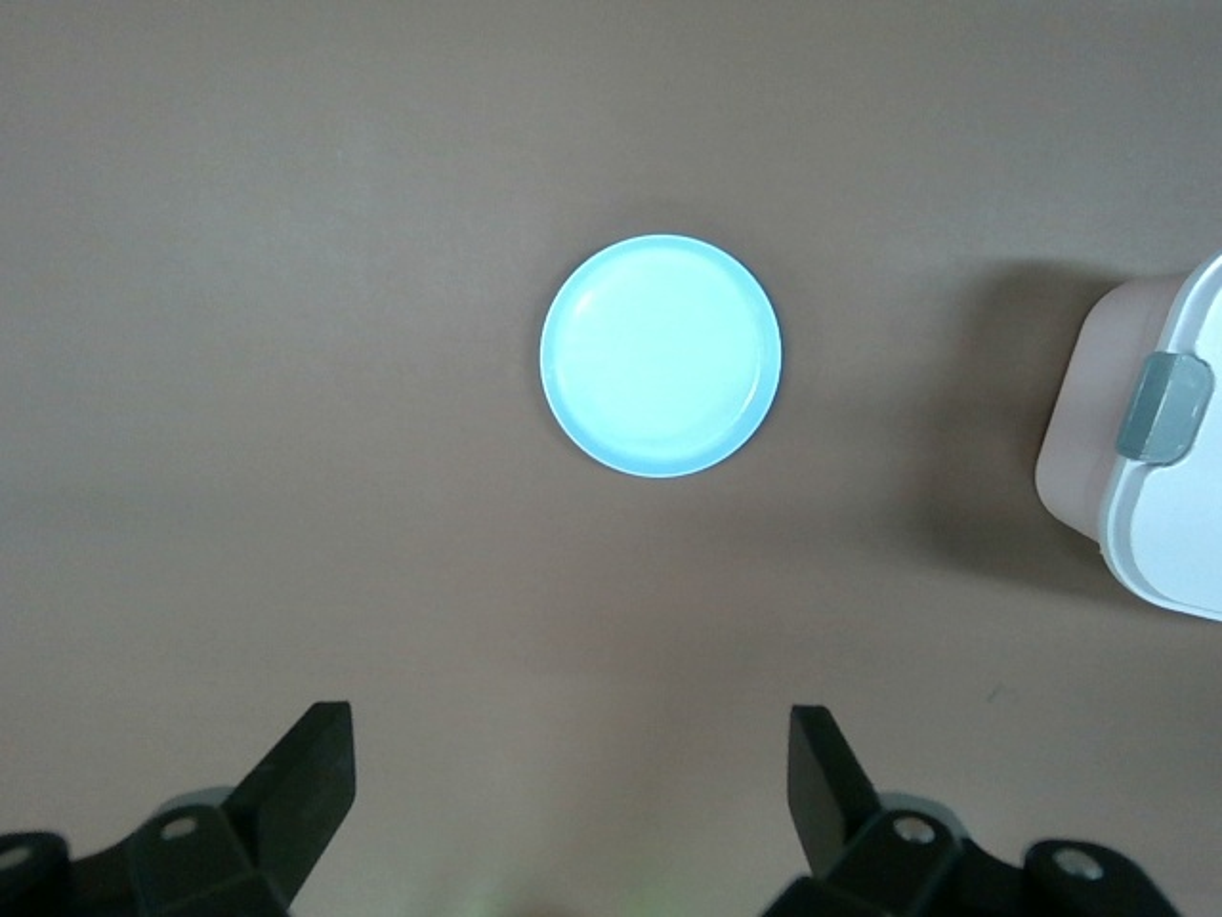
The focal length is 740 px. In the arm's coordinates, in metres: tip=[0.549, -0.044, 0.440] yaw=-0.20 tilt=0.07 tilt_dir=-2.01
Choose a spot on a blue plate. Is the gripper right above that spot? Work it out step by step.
Blue plate: pixel (661, 356)
Where the gripper would land: (614, 457)
Offset right in the picture ≈ 0.039 m
Offset up in the picture ≈ 0.079 m
Picture right, in the arm's axes = (cos(yaw), sin(yaw)) = (cos(-0.20), sin(-0.20)) = (0.980, -0.199)
Picture up, in the arm's axes = (-sin(yaw), cos(yaw)) = (0.199, 0.980)
Move = offset right × picture right + offset up × picture up = 0.039 × (0.980, -0.199) + 0.079 × (0.199, 0.980) = (0.054, 0.070) m
Goal = tip + move = (0.549, -0.044) + (0.054, 0.070) = (0.603, 0.026) m
Distance to move = √(0.054² + 0.070²) = 0.088 m
Lined up (within 0.02 m)? 0.088 ≥ 0.02, so no
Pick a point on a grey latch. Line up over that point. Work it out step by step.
Grey latch: pixel (1165, 409)
Where the gripper would land: (614, 457)
Offset right in the picture ≈ 0.330 m
Offset up in the picture ≈ 0.045 m
Picture right, in the arm's axes = (cos(yaw), sin(yaw)) = (cos(-0.20), sin(-0.20)) = (0.980, -0.199)
Picture up, in the arm's axes = (-sin(yaw), cos(yaw)) = (0.199, 0.980)
Move = offset right × picture right + offset up × picture up = 0.330 × (0.980, -0.199) + 0.045 × (0.199, 0.980) = (0.332, -0.022) m
Goal = tip + move = (0.549, -0.044) + (0.332, -0.022) = (0.881, -0.066) m
Distance to move = √(0.332² + (-0.022)²) = 0.333 m
Lined up to begin with (within 0.02 m)? 0.333 ≥ 0.02, so no
